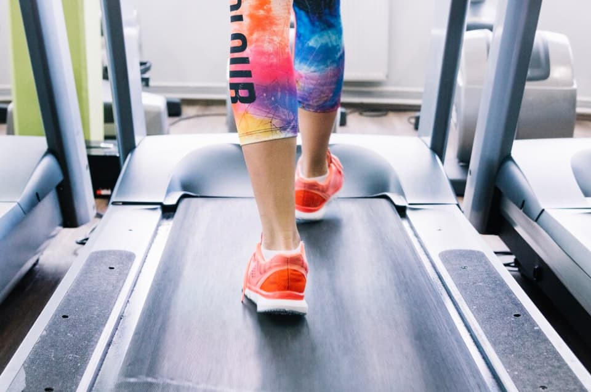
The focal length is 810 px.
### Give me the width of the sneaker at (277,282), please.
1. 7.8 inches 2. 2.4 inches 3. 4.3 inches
3

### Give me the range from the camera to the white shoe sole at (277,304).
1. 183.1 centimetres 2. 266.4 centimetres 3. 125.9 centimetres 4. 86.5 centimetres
3

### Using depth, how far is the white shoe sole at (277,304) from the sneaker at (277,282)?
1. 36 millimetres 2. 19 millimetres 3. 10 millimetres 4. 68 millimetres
1

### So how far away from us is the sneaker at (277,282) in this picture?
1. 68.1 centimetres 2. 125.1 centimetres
2

